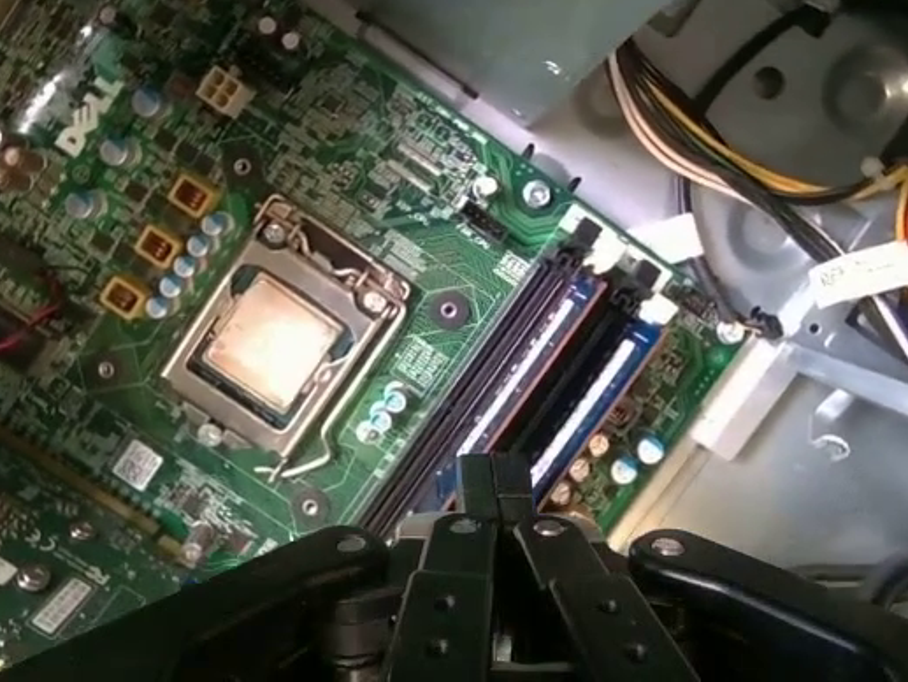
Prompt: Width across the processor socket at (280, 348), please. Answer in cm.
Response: 5.1

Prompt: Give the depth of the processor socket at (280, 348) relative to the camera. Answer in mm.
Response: 206

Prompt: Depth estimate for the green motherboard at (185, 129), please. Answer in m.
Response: 0.206

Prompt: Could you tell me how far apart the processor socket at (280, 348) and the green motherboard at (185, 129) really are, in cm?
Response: 7.1

